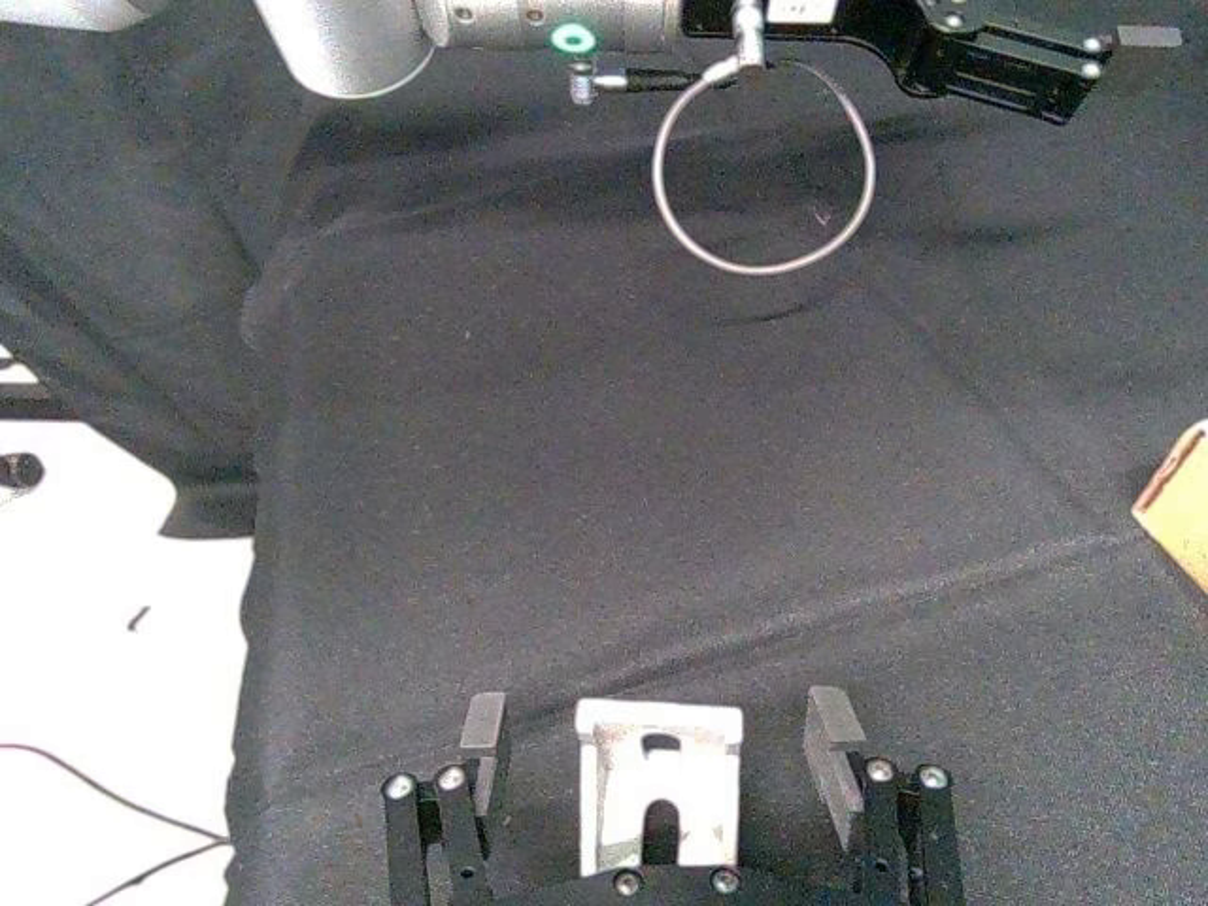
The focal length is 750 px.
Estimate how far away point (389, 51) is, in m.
0.253
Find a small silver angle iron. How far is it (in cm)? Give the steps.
Position in the image: (655, 771)
Edges: (580, 788), (738, 788)
Size in the image = 738 - 580 = 158 px
Real size: about 3.5 cm
Depth = focal length * real size / size in the image = 750 * 3.5 / 158 = 16.6 cm
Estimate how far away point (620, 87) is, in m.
0.290
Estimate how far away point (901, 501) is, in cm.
23.6
